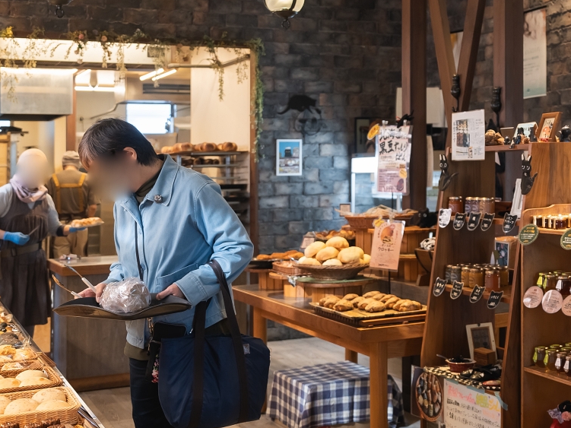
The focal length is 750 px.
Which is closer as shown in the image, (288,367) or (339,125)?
(288,367)

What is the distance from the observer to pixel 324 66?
323 inches

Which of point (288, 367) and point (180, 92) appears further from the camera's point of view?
point (180, 92)

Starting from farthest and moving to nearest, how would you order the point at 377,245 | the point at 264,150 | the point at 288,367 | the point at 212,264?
1. the point at 264,150
2. the point at 288,367
3. the point at 377,245
4. the point at 212,264

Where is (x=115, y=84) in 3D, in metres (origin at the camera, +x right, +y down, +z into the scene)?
(-3.24, -2.47, 14.23)

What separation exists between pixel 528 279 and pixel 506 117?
5.53ft

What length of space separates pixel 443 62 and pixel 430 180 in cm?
324

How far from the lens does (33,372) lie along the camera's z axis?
2494 mm

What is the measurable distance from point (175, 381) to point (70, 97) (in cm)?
810

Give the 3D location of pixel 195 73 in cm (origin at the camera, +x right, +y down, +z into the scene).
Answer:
(-123, -192, 1030)

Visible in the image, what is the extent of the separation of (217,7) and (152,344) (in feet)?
18.4

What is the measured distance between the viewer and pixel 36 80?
388 inches

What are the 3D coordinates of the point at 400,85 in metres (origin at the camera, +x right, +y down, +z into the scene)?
(1.29, -1.45, 8.72)

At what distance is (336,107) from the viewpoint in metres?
8.31

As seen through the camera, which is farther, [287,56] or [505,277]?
[287,56]

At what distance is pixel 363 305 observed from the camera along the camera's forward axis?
166 inches

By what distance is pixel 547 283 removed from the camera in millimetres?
3243

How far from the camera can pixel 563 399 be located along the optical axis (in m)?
3.52

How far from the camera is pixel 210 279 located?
2.51m

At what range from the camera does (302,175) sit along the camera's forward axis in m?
8.16

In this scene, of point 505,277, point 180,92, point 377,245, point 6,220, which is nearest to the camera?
point 505,277

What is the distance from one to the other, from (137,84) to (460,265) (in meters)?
12.1

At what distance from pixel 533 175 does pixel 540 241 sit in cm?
31
